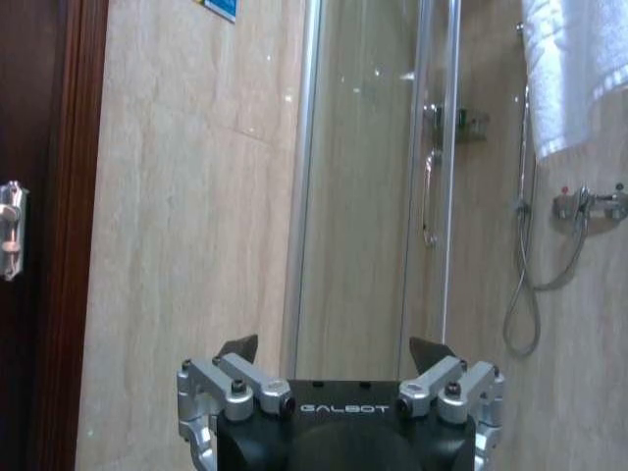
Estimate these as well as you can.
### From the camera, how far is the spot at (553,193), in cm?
Around 121.9 centimeters.

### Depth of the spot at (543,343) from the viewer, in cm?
That's 119.9 centimeters.

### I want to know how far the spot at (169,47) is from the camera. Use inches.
Its depth is about 29.3 inches.

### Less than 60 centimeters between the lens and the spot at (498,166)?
no

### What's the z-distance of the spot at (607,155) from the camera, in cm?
It's about 112.1 centimeters away.

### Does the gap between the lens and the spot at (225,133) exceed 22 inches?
yes

